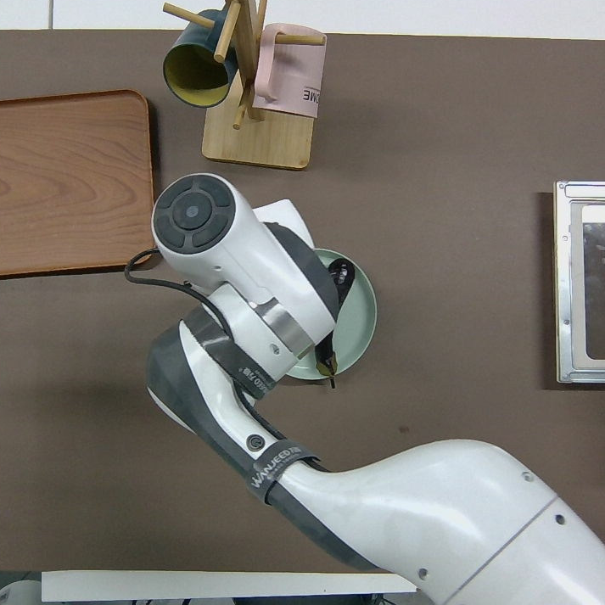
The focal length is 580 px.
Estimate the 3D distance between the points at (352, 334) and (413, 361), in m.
0.098
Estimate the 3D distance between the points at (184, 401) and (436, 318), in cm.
48.6
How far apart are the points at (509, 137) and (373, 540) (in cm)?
68.9
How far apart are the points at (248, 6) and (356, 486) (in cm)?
47.4
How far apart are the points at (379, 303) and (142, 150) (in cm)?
41.9
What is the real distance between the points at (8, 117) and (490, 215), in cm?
74.4
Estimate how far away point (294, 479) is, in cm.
42.5
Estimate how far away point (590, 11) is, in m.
0.891
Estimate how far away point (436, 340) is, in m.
0.848
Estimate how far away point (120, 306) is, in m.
0.849
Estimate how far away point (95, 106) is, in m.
0.873
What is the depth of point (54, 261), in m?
0.846
